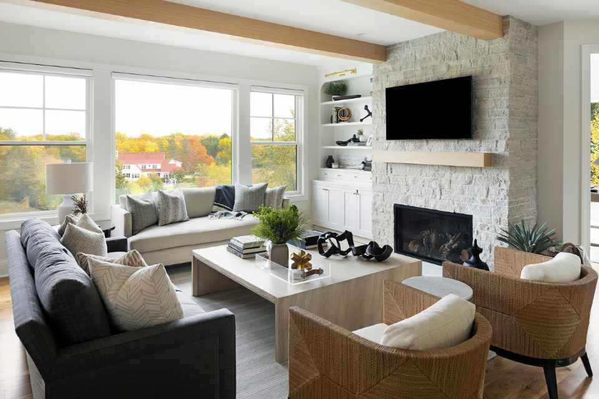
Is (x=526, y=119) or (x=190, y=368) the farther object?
(x=526, y=119)

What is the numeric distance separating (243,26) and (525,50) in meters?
2.67

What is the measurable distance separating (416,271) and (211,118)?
12.0ft

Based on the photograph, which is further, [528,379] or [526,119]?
[526,119]

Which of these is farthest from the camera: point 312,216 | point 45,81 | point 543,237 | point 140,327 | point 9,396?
point 312,216

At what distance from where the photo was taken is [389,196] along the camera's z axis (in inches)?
206

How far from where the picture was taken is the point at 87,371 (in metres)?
1.61

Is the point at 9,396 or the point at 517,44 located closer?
the point at 9,396

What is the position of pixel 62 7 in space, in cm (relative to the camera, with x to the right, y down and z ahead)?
(-173, -140, 317)

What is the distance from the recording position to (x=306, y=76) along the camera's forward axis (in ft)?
21.5

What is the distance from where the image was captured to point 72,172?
4.17 metres

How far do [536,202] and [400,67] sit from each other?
2.08 m

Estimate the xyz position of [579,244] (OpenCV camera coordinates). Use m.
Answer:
(2.74, 0.44, 4.26)

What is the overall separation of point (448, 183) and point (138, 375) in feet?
12.1

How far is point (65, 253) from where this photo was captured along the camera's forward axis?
7.21 ft

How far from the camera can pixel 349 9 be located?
3.87 metres

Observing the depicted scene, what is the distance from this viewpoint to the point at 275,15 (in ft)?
13.0

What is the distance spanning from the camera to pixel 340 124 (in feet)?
20.9

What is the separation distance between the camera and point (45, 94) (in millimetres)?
4625

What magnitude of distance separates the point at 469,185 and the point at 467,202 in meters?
0.18

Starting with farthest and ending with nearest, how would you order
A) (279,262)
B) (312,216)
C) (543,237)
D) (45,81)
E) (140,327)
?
1. (312,216)
2. (45,81)
3. (543,237)
4. (279,262)
5. (140,327)

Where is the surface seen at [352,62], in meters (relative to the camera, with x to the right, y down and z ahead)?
(0.73, -1.88, 5.96)

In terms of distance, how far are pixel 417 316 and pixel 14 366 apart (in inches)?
93.7
